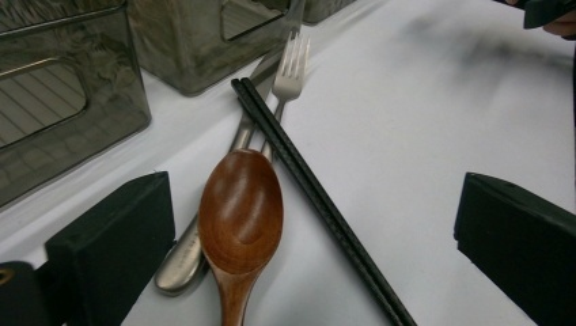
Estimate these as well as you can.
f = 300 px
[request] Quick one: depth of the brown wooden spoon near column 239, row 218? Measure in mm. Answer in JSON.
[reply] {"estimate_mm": 143}
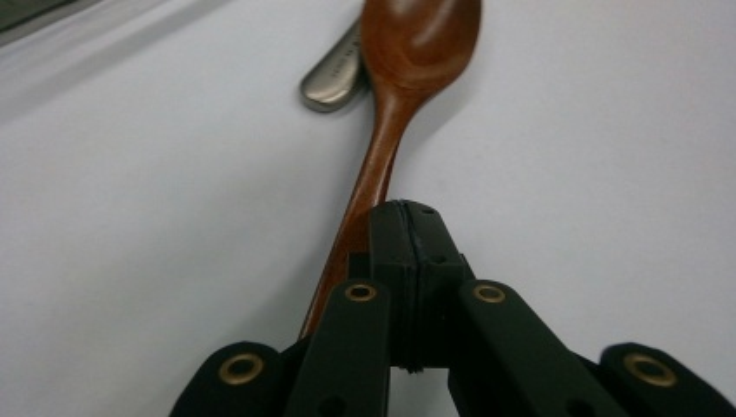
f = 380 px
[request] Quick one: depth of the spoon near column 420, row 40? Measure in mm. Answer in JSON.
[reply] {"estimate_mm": 111}
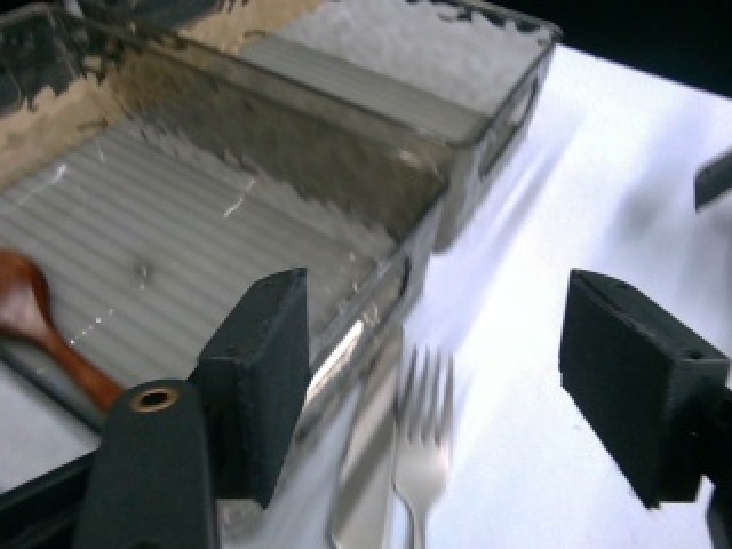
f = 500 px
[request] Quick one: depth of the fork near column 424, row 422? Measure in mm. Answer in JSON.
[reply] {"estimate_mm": 220}
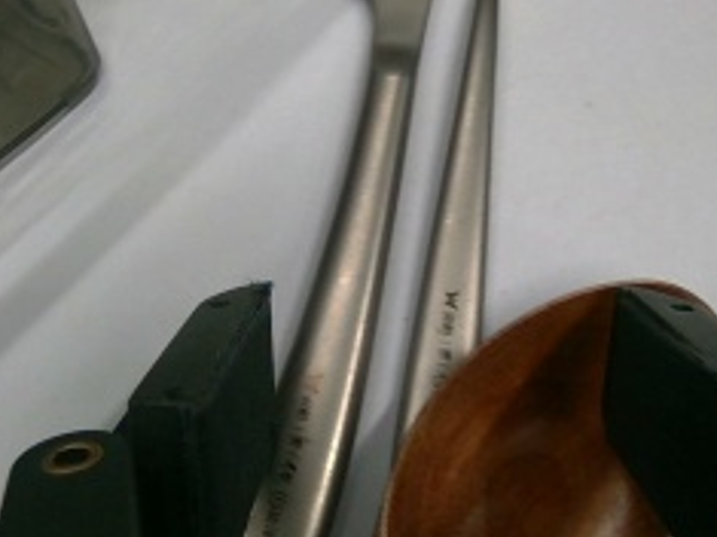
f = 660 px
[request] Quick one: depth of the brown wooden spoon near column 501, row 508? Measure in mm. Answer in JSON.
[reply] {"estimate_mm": 91}
